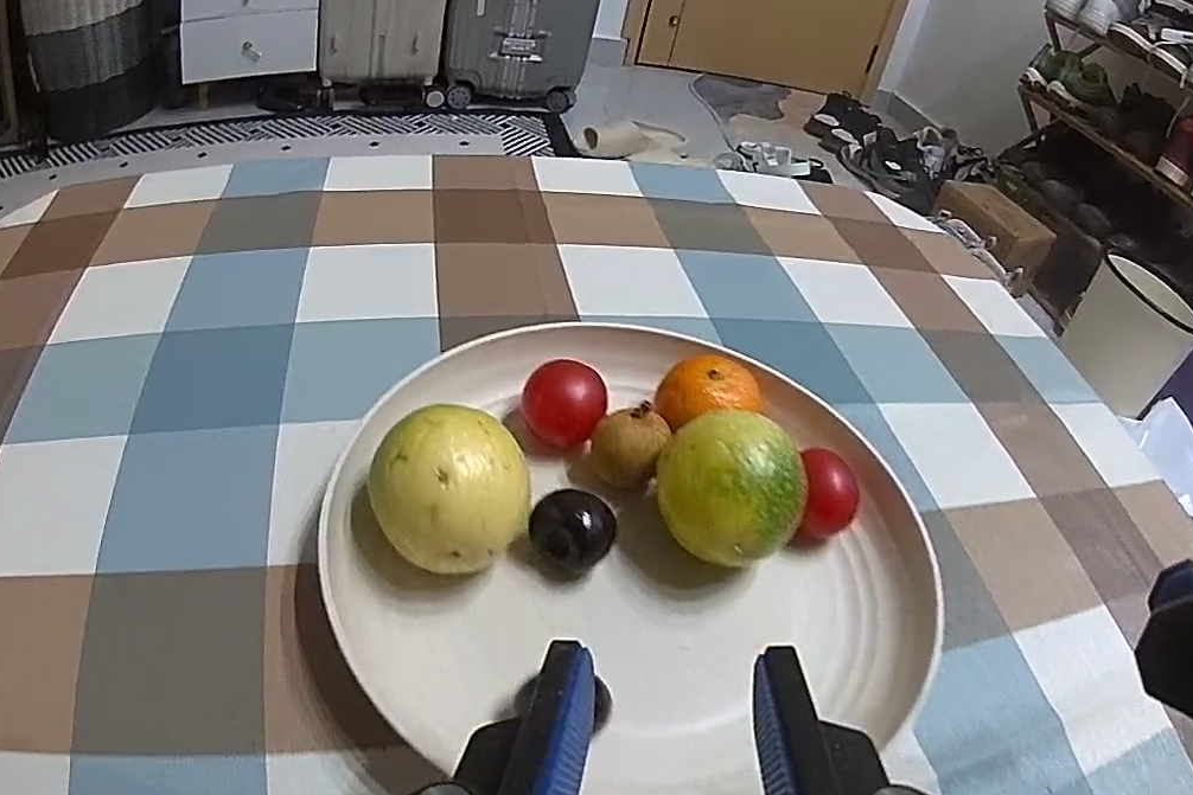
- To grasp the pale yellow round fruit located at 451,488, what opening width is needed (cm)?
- Around 5.7 cm, I'd say.
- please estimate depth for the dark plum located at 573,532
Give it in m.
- 0.261 m or so.
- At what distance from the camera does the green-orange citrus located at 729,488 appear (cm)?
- 25.7 cm from the camera.
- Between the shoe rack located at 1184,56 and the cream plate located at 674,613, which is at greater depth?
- I'd go with the shoe rack.
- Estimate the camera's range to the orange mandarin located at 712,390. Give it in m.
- 0.308 m.
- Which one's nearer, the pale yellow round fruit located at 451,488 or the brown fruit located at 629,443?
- It's the pale yellow round fruit.
